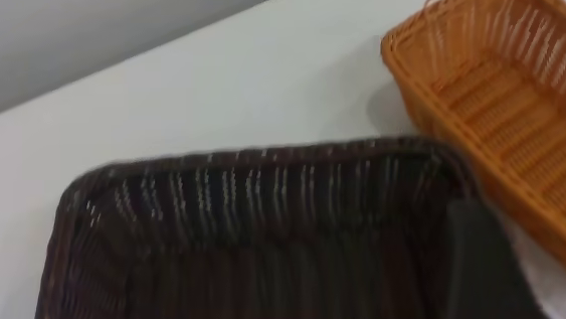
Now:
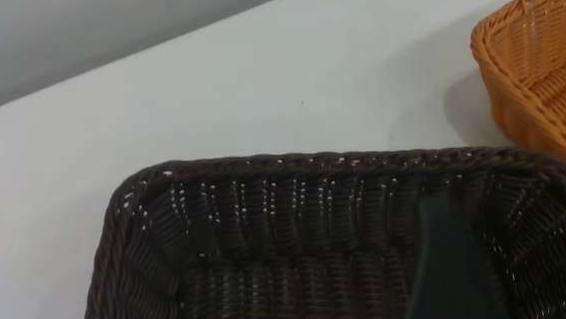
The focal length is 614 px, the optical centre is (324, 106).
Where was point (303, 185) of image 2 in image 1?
[232, 179]
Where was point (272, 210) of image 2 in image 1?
[208, 204]
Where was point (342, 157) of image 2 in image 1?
[264, 152]
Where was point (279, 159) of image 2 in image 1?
[209, 157]
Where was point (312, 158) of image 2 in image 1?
[238, 154]
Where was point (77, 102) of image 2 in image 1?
[32, 123]
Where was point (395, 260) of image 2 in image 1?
[321, 244]
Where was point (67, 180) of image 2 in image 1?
[24, 193]
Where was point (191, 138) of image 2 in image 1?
[138, 150]
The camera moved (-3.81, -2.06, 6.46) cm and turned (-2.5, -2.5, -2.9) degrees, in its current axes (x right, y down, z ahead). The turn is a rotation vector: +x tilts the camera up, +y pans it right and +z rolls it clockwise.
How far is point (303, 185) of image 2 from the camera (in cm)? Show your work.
Same point in image 1: (232, 179)
Lens distortion: small
Corrected for the turn = (232, 179) rotated by (2.5, 2.5, 2.9) degrees = (257, 148)
Shift in x = 257 - 303 = -46 px
Pixels from centre = 257 - 324 = -67 px
Depth = (focal length * move right - pixels from centre * move ahead) / shift = (614 * (-3.81) - (-67) * 6.46) / (-46) = (-2339.34 - (-432.82)) / (-46) = -1906.52 / (-46) = 41.4 cm
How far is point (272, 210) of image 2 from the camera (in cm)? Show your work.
Same point in image 1: (208, 204)
Lens distortion: small
Corrected for the turn = (208, 204) rotated by (2.5, 2.5, 2.9) degrees = (232, 171)
Shift in x = 232 - 272 = -40 px
Pixels from centre = 232 - 324 = -92 px
Depth = (focal length * move right - pixels from centre * move ahead) / shift = (614 * (-3.81) - (-92) * 6.46) / (-40) = (-2339.34 - (-594.32)) / (-40) = -1745.02 / (-40) = 43.6 cm
